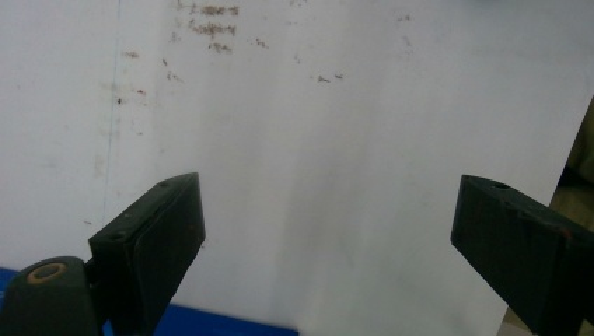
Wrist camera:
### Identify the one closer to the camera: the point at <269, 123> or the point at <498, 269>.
the point at <498, 269>

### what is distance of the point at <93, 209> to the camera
22.0 centimeters

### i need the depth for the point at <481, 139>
19.2 centimeters

